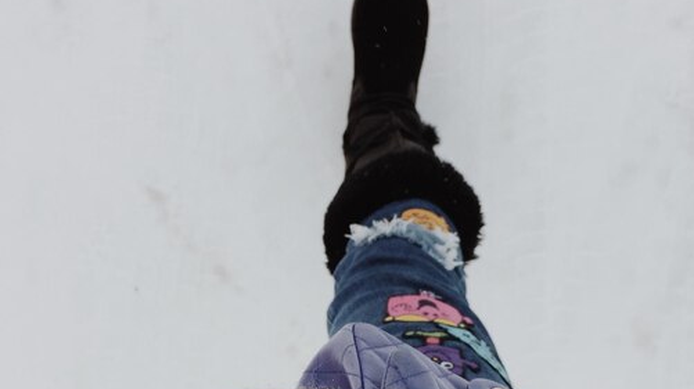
[request] Give your best guess for how wide the fur cuff seen at (402, 187) is.
A: 22.4 cm
B: 14.7 cm
[reply] B
